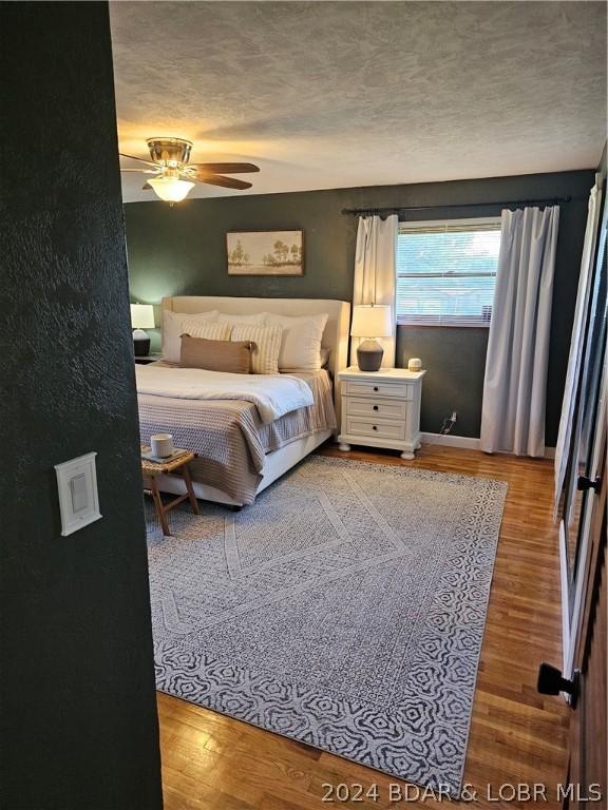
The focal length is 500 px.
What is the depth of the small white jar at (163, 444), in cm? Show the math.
Edges: (161, 432), (161, 459)
Real span ~ 15.8 cm
Apparent span = 459 - 432 = 27 px
Distance = focal length * real span / apparent span = 500 * 15.8 / 27 = 292.6 cm
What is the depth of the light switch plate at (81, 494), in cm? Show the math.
Edges: (74, 458), (81, 529)
Real span ~ 12.6 cm
Apparent span = sqrt((81 - 74)**2 + (529 - 458)**2) = 71 px
Distance = focal length * real span / apparent span = 500 * 12.6 / 71 = 88.7 cm
